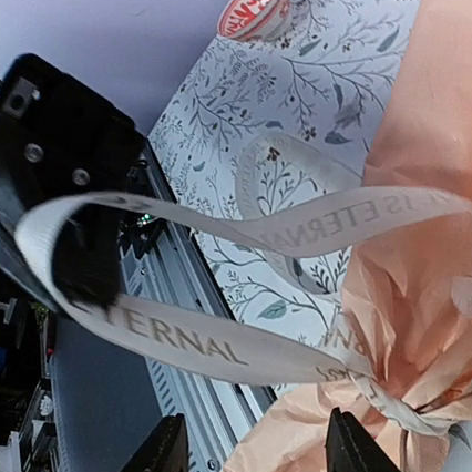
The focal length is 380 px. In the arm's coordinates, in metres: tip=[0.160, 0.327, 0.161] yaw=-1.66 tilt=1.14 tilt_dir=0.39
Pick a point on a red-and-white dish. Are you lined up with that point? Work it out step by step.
Red-and-white dish: pixel (263, 12)
Spot straight below the gripper: (389, 420)
Gap right in the image ≈ -0.060 m
Gap up in the image ≈ 0.407 m
Image right, in the arm's axes = (cos(yaw), sin(yaw)) = (cos(-1.66), sin(-1.66)) = (-0.089, -0.996)
Image up, in the arm's axes = (-sin(yaw), cos(yaw)) = (0.996, -0.089)
Move = gap right · image right + gap up · image up = -0.060 · (-0.089, -0.996) + 0.407 · (0.996, -0.089) = (0.411, 0.024) m
Target = tip + move = (0.160, 0.327) + (0.411, 0.024) = (0.571, 0.351) m
Distance to move = √(0.411² + 0.024²) = 0.412 m
Lined up (within 0.02 m)? 0.412 ≥ 0.02, so no
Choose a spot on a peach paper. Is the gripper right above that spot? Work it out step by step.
Peach paper: pixel (464, 121)
Spot straight below the gripper: (389, 420)
Gap right in the image ≈ 0.069 m
Gap up in the image ≈ 0.126 m
Image right, in the arm's axes = (cos(yaw), sin(yaw)) = (cos(-1.66), sin(-1.66)) = (-0.089, -0.996)
Image up, in the arm's axes = (-sin(yaw), cos(yaw)) = (0.996, -0.089)
Move = gap right · image right + gap up · image up = 0.069 · (-0.089, -0.996) + 0.126 · (0.996, -0.089) = (0.119, -0.080) m
Target = tip + move = (0.160, 0.327) + (0.119, -0.080) = (0.279, 0.247) m
Distance to move = √(0.119² + (-0.080)²) = 0.143 m
Lined up (within 0.02 m)? 0.143 ≥ 0.02, so no
